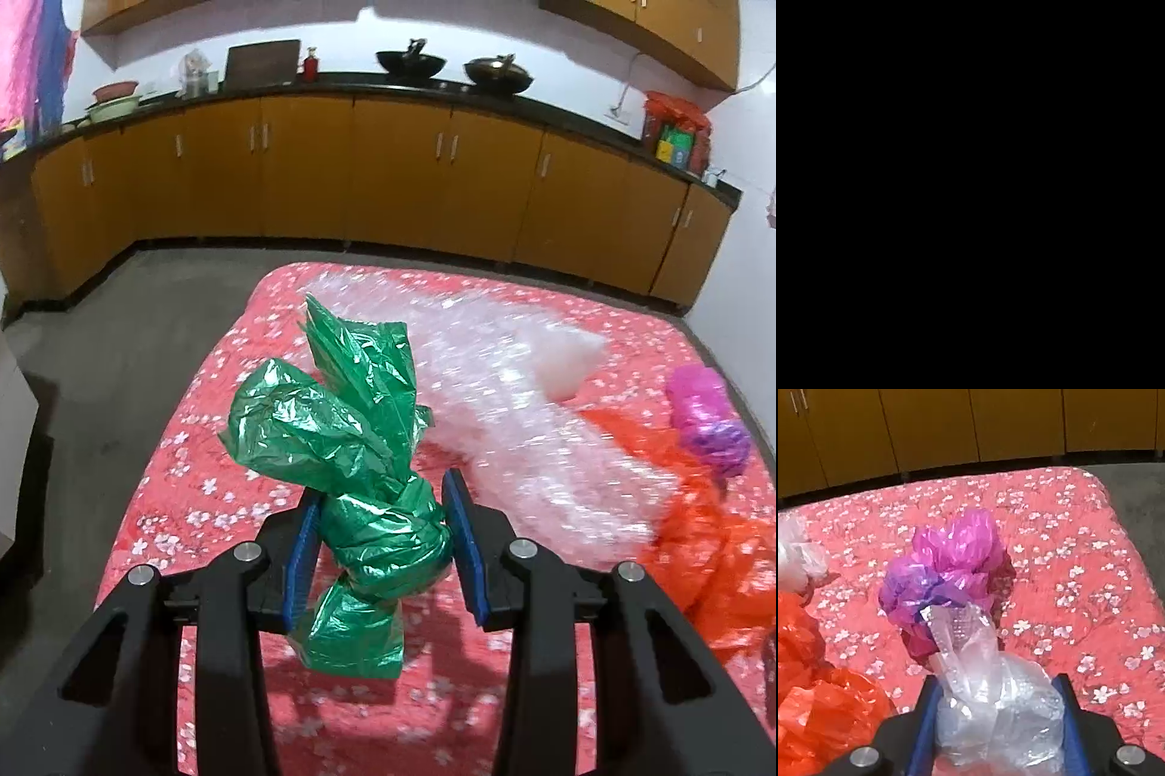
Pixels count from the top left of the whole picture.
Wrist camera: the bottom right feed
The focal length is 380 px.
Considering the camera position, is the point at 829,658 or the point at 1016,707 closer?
the point at 1016,707

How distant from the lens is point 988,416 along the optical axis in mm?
1447

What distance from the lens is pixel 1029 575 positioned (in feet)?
0.911

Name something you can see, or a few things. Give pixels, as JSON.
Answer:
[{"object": "pink-and-purple bag", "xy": [949, 565]}]

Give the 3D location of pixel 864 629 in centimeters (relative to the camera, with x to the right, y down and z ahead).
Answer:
(-7.8, 3.4, 26.3)

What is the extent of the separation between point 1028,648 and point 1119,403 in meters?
1.478

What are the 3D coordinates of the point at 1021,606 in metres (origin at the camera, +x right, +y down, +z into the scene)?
(0.034, 0.016, 0.253)

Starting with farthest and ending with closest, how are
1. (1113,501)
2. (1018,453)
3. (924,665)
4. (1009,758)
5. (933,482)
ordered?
1. (1018,453)
2. (1113,501)
3. (933,482)
4. (924,665)
5. (1009,758)

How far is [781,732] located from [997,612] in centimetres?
15.9

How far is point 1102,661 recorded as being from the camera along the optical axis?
0.205 m

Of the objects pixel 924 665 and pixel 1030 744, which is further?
pixel 924 665

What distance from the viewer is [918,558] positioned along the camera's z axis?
0.783ft

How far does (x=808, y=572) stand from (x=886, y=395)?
1361mm

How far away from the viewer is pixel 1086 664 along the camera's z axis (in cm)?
20.6

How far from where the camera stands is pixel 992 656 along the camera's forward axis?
103 mm

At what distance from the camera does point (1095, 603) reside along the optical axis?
0.792 ft

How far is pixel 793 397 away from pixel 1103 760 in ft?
5.903

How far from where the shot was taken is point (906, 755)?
0.078m
